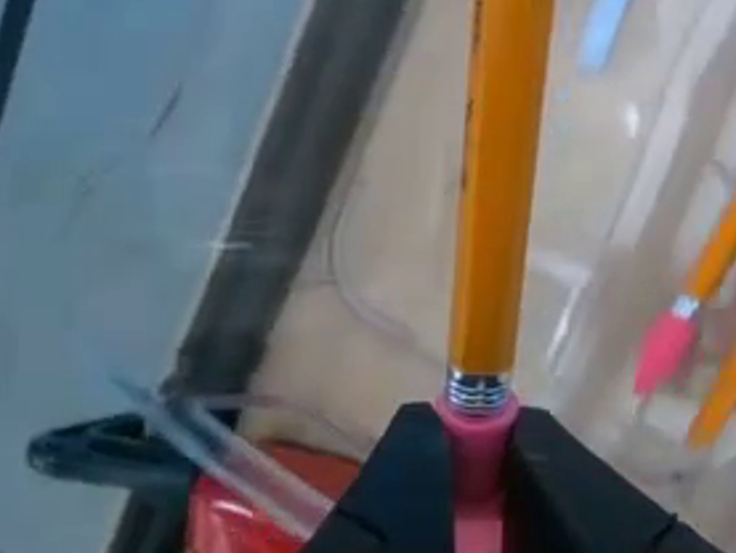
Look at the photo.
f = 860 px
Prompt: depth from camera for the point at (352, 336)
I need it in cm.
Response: 29.4cm

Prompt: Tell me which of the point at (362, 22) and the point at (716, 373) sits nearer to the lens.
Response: The point at (716, 373)

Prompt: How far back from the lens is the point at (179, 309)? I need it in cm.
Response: 32.1cm

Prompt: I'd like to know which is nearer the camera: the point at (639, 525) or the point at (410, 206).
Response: The point at (639, 525)

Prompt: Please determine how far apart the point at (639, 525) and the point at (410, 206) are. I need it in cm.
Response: 21.7cm

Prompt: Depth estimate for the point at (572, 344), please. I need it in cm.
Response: 25.7cm

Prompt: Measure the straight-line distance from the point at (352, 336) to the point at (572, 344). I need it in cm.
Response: 7.7cm

